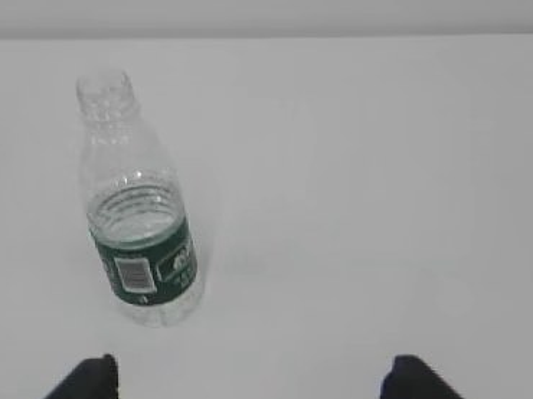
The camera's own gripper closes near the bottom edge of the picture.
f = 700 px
Laterally, the bottle at pixel [130, 190] lies away from the gripper tips by 5.8 centimetres left.
The camera sees the bottle at pixel [130, 190] at a depth of 38.7 centimetres.
